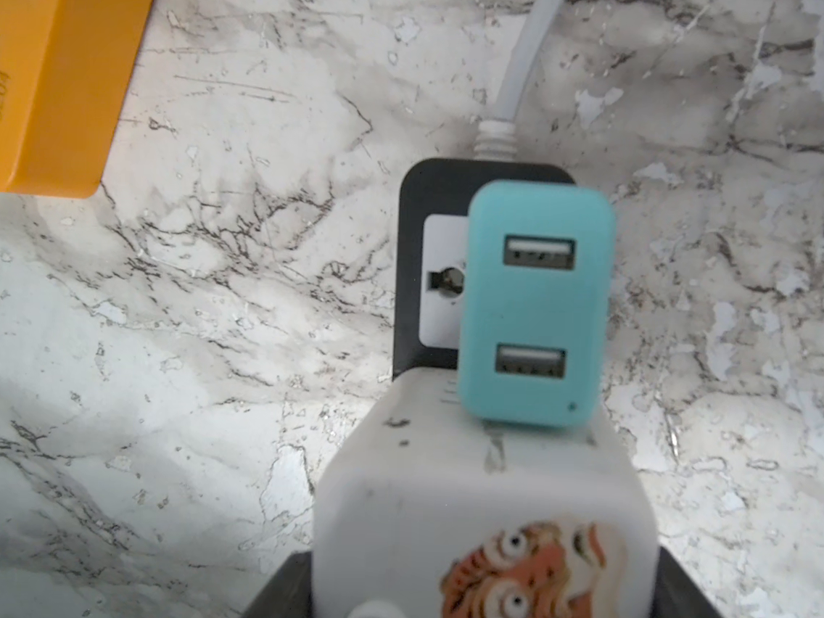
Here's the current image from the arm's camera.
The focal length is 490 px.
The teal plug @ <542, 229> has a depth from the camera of 3 inches.
